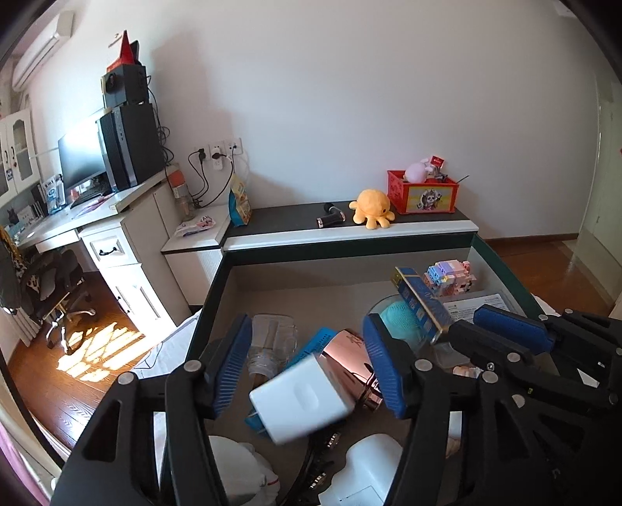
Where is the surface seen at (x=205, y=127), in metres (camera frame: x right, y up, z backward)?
(-0.517, 0.626, -0.992)

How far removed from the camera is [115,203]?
0.656 meters

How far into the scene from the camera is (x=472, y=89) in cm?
89.5

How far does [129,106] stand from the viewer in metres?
0.654

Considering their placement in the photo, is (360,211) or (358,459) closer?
(358,459)

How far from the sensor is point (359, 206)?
3.303ft

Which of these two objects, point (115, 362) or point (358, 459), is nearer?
point (358, 459)

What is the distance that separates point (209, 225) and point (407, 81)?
1202 millimetres

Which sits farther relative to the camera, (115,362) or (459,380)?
(115,362)

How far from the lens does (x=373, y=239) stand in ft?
0.769

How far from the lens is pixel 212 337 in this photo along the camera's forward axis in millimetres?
168

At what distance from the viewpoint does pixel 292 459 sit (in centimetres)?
11.3

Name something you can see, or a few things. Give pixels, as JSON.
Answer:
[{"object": "white box", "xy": [301, 401]}]

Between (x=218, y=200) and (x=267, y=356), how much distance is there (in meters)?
1.169

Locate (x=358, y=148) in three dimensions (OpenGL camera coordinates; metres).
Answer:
(0.242, 0.527, -1.111)

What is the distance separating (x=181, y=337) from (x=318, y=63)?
3.899 feet

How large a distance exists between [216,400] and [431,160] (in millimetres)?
1391

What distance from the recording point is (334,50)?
82.9 cm
